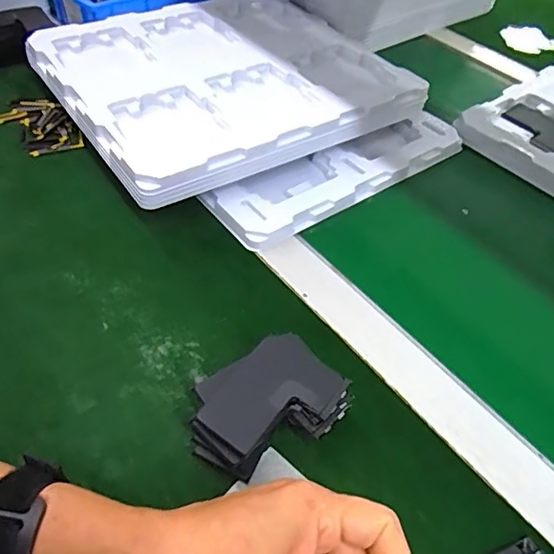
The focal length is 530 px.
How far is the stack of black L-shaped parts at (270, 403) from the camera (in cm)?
32.0
